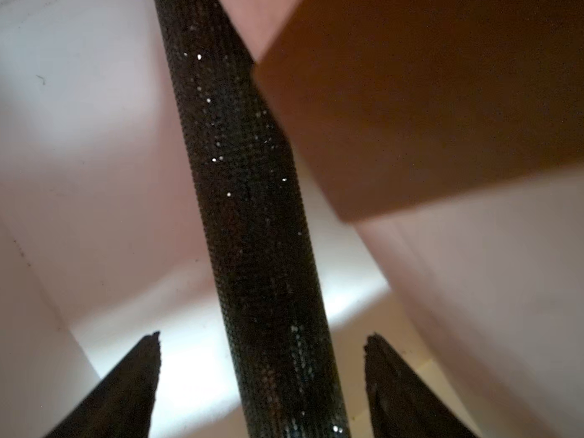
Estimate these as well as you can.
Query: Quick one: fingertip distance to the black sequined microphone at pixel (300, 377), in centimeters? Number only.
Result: 1.8
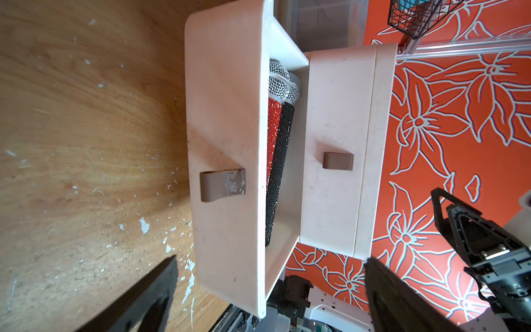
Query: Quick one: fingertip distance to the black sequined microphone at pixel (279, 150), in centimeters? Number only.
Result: 17.4
